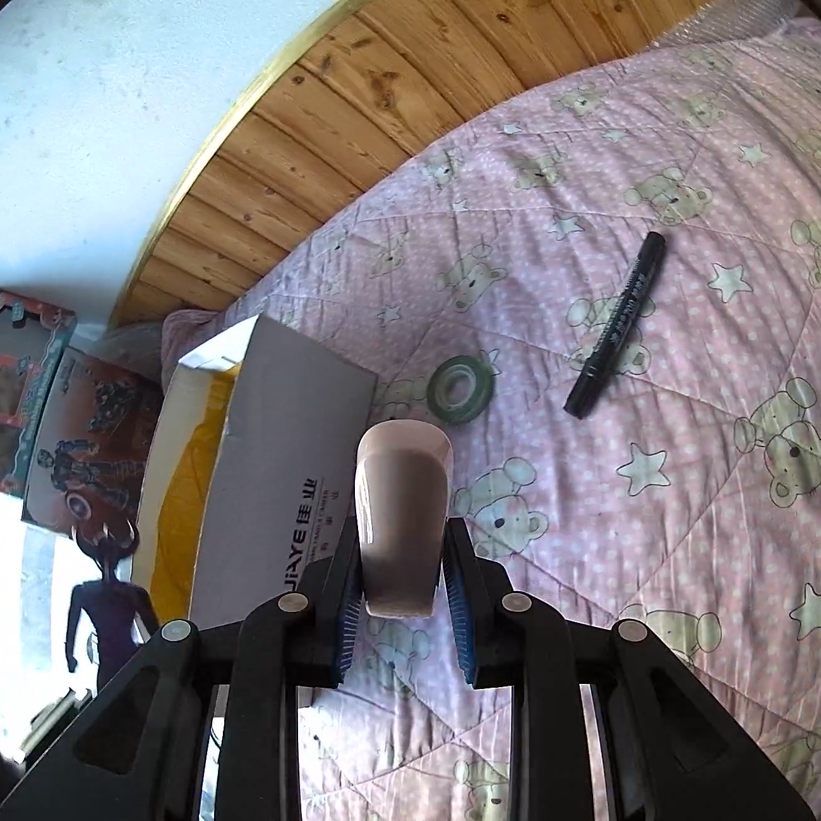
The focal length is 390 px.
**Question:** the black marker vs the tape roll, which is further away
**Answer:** tape roll

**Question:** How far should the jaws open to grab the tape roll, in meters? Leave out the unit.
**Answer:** 0.049

